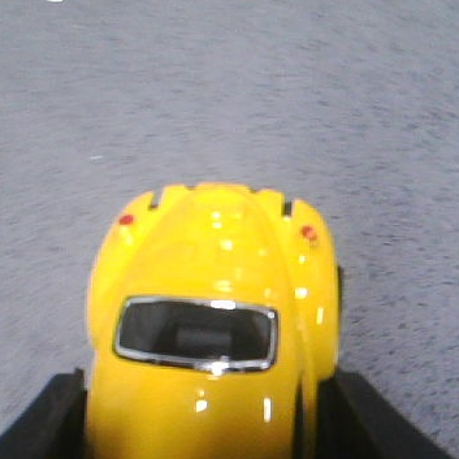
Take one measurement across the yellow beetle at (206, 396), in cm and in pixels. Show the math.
Actual size ≈ 3.9 cm
Endpoints: (88, 395), (315, 398)
Apparent size = √((315 - 88)² + (398 - 395)²) = 227 px
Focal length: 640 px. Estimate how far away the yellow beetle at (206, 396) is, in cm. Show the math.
Depth = focal length · actual size / apparent size = 640 · 3.9 / 227 = 11.0 cm
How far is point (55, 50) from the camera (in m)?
0.440
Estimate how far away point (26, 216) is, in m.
0.411
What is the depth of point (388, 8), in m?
0.352
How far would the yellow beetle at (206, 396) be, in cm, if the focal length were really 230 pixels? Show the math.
Depth = focal length · actual size / apparent size = 230 · 3.9 / 227 = 4.0 cm
